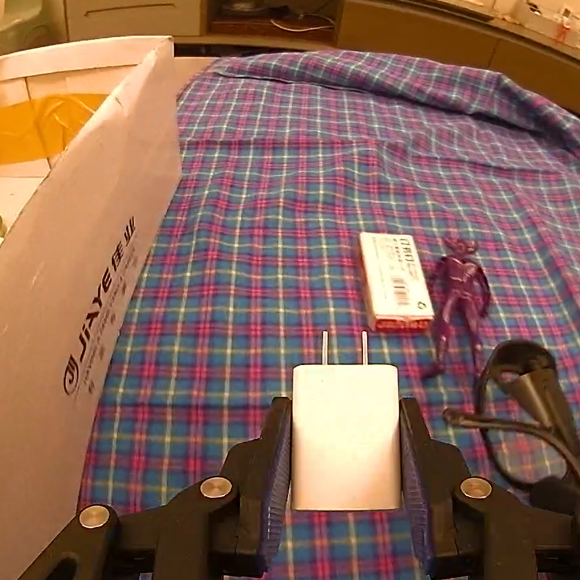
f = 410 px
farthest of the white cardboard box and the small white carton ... The small white carton.
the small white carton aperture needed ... 42 mm.
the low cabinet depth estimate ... 1178 mm.
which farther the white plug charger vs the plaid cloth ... The plaid cloth.
